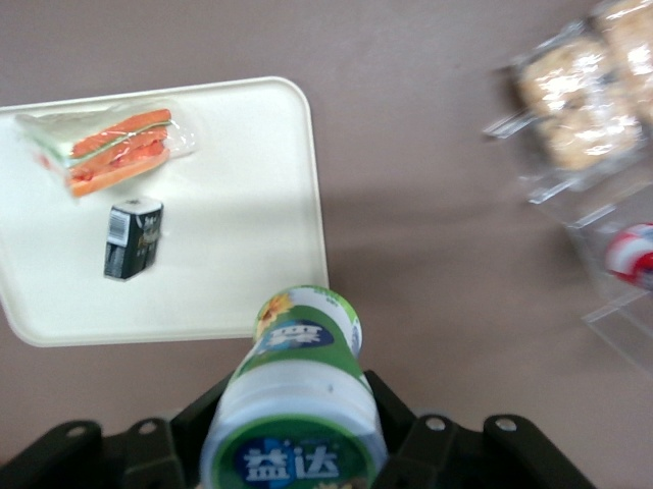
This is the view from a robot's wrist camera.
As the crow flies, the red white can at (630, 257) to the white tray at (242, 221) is 34.0cm.
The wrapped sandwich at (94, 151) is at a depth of 31.8cm.
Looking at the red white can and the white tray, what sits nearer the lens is the red white can.
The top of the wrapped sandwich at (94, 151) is 10.4cm above the work surface.
